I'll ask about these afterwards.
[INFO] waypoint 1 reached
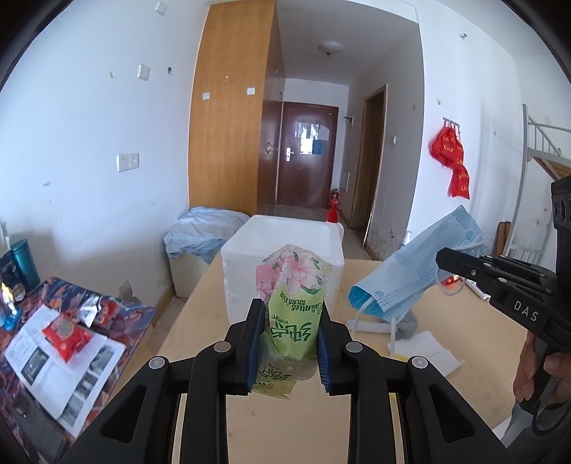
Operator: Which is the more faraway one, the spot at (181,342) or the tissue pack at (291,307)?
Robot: spot at (181,342)
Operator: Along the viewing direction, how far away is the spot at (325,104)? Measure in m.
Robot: 3.42
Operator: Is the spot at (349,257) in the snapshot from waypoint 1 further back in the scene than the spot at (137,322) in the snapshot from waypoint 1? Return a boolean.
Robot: True
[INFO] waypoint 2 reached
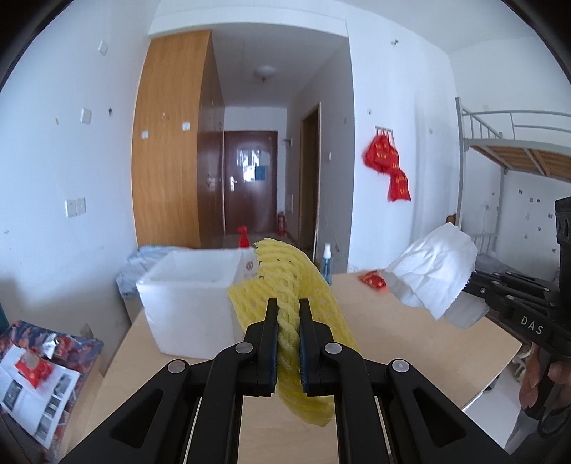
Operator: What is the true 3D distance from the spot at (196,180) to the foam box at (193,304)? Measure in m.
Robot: 1.49
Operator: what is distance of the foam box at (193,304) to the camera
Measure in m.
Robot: 0.32
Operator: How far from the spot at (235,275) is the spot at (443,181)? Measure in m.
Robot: 2.55
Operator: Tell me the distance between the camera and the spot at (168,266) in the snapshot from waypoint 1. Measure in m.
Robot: 1.44
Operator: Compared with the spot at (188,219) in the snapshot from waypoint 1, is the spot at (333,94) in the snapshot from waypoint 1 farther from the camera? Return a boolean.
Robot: True
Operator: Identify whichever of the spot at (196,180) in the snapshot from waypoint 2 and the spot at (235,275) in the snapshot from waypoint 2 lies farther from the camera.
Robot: spot at (196,180) in the snapshot from waypoint 2
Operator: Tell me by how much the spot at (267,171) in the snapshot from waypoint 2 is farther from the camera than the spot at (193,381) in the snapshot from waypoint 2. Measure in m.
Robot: 3.97
